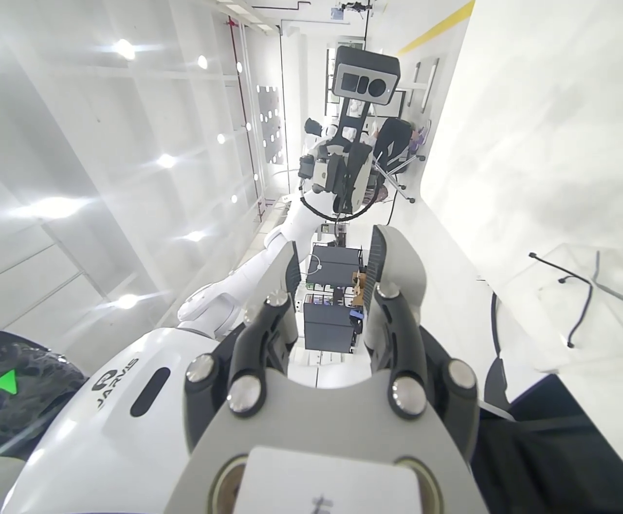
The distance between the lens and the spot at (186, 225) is 4.949 m.
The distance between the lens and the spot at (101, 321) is 3.777 m.
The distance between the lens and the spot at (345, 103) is 0.265 m.
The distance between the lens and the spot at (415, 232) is 2.511 m.
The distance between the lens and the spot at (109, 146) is 3.622 m.
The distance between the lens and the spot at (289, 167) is 6.931 m.
